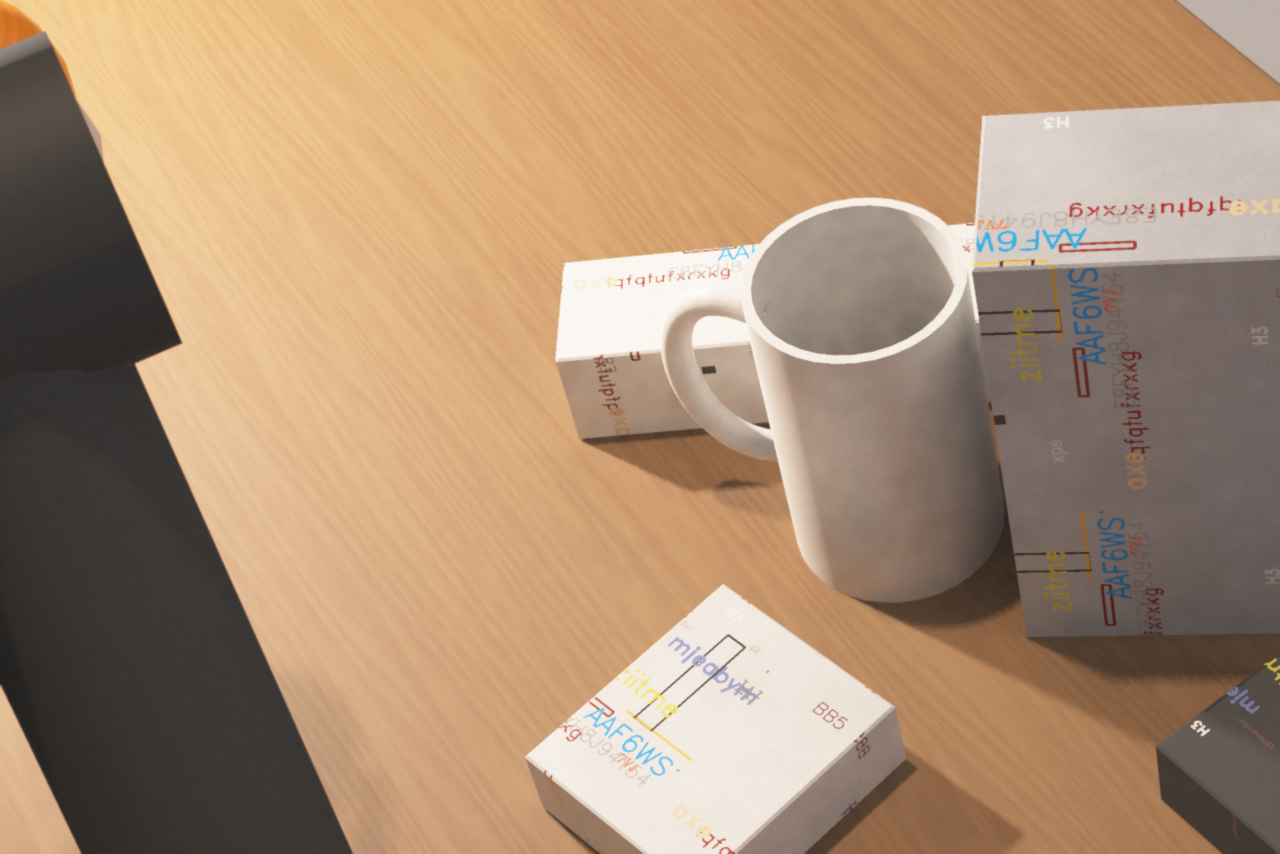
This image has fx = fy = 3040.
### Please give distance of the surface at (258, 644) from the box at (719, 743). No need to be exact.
~30 cm

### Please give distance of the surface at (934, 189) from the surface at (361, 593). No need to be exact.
~25 cm

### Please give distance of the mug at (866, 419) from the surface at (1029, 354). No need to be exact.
~7 cm

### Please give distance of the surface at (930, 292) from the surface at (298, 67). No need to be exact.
~34 cm

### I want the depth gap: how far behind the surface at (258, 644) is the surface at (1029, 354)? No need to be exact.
~22 cm

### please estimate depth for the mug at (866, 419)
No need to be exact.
~88 cm

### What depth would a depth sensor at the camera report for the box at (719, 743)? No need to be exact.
~88 cm

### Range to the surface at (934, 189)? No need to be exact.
~105 cm

